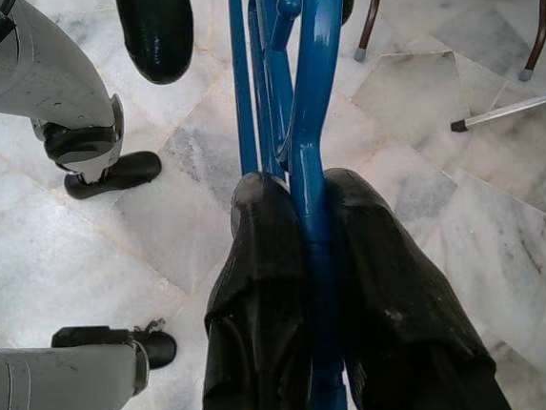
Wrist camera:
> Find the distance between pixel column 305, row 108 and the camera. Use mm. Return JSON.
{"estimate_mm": 76}
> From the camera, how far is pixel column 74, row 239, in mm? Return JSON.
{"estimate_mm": 744}
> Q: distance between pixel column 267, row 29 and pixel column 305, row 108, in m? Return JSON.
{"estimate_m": 0.067}
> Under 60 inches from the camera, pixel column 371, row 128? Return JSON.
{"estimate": true}
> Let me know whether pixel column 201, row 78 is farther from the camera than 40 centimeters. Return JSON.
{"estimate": true}
